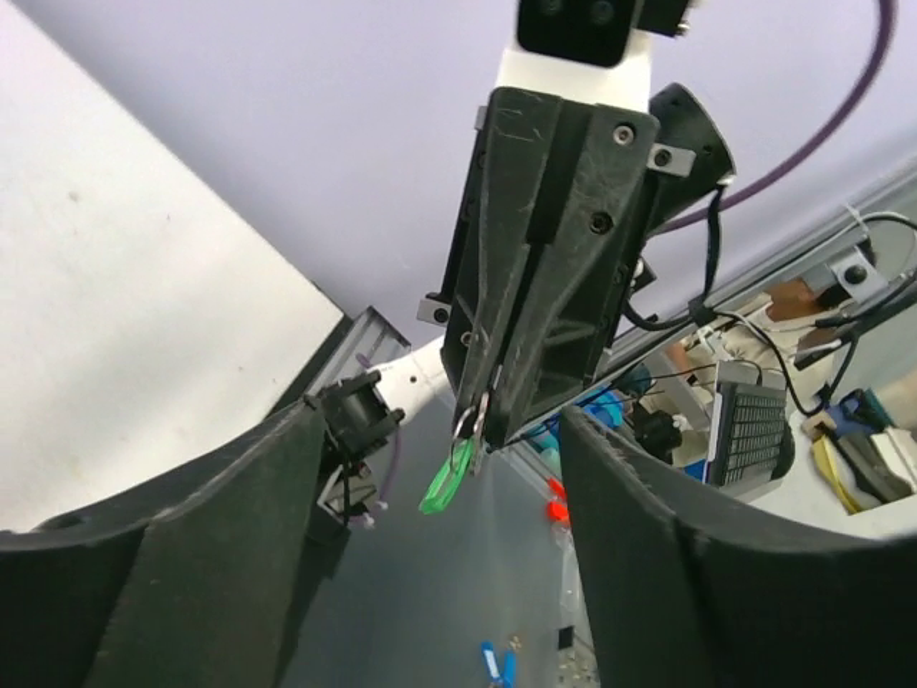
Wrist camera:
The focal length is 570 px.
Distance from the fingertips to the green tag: 18 mm.
